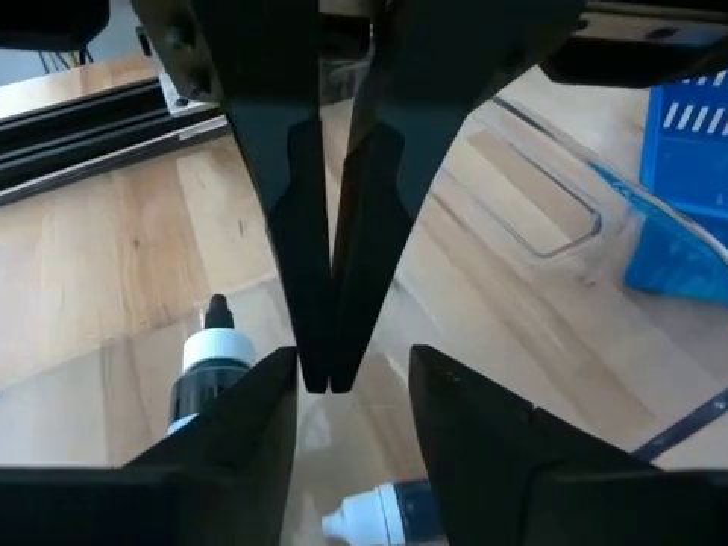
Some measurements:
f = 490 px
- wrist-cam end effector alignment to the small bottle @ <385, 516>: 1.2 cm to the right and 6.4 cm down.
- end effector advance needed to reach the small bottle @ <385, 516>: 1.9 cm.
